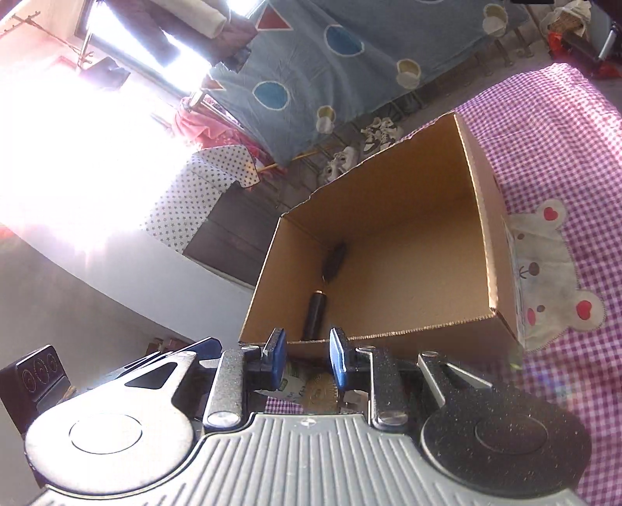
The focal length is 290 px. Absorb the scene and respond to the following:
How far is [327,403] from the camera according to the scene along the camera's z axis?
0.277 m

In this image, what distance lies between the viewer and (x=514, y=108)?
289mm

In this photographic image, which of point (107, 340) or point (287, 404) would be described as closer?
point (287, 404)

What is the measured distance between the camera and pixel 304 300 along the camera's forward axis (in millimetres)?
429

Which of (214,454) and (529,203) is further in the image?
(529,203)

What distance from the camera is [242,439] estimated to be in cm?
4.9

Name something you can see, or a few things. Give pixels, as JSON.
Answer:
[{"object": "purple checked cloth", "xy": [564, 164]}]

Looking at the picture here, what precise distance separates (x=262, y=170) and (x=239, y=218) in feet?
2.104

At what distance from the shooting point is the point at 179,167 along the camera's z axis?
1153 millimetres

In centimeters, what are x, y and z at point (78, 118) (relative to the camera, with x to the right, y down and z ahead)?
(-142.6, -90.9, 120.0)

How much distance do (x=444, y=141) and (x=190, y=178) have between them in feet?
3.768

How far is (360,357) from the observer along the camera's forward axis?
9.5 cm

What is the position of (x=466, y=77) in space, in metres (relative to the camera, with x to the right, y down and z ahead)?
(0.811, -0.964, 1.093)

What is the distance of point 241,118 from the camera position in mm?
1597

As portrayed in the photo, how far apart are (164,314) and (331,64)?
136.3 cm

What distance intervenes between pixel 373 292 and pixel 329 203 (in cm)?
13.3

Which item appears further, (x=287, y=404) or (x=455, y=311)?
(x=287, y=404)

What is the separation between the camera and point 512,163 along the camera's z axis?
273 millimetres
